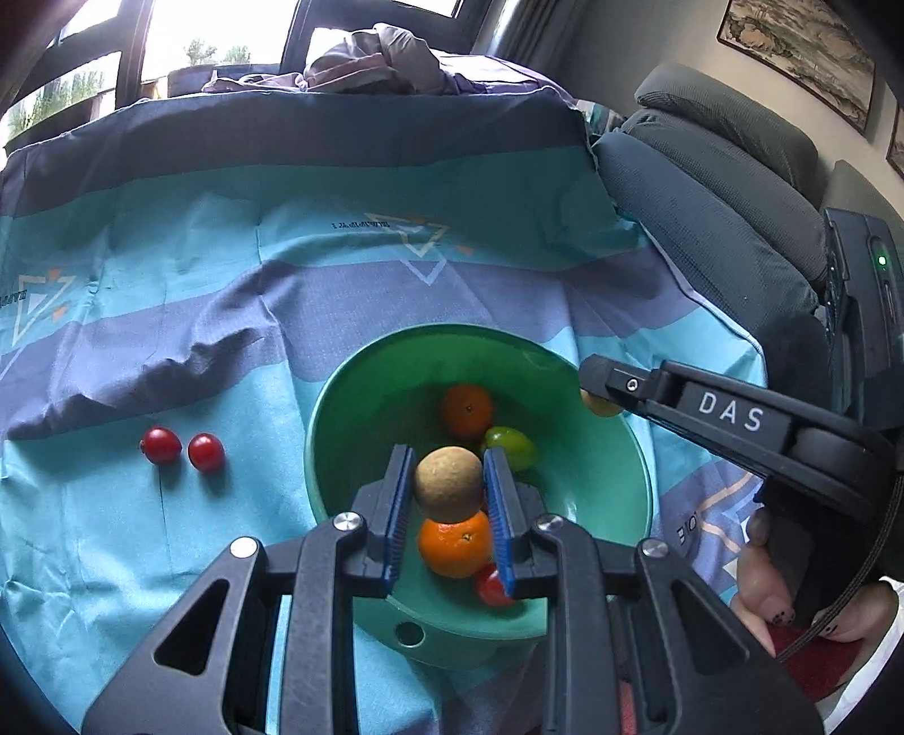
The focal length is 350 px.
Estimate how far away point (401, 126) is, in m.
0.472
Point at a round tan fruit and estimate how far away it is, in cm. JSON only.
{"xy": [450, 473], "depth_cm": 10.7}
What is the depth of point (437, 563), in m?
0.173
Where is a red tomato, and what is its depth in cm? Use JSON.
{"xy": [487, 585], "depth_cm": 17.2}
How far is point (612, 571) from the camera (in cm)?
6.3
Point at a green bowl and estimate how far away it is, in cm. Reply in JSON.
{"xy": [381, 401], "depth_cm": 24.5}
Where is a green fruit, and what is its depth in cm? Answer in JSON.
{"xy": [519, 450], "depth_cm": 24.6}
